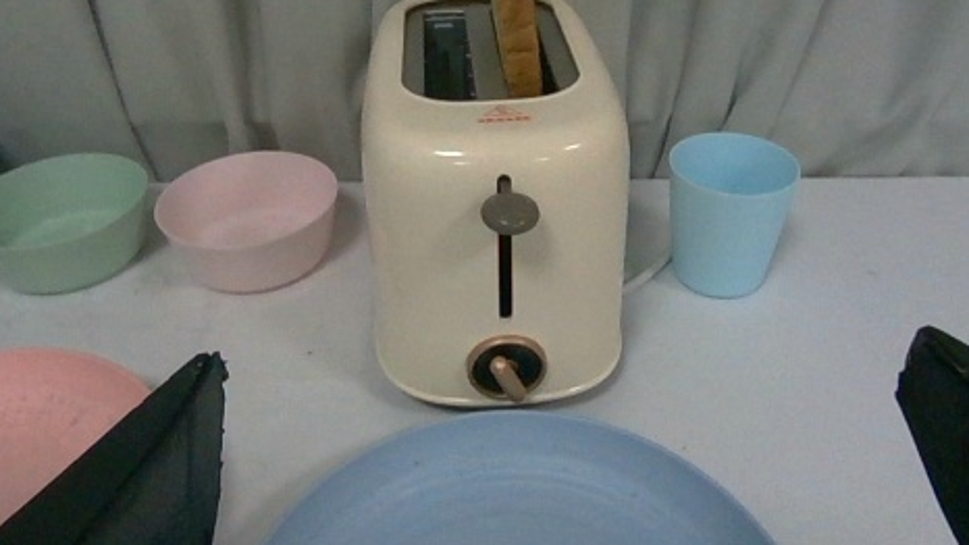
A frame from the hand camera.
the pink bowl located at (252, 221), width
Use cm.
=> 10.7 cm.
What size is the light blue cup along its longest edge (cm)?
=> 9.8 cm.
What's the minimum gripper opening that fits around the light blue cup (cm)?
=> 6.2 cm.
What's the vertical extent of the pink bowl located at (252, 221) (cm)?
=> 4.4 cm.
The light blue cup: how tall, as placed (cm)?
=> 8.2 cm.
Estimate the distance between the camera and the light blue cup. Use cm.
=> 44.6 cm.
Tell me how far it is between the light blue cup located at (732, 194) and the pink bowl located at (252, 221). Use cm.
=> 31.7 cm.
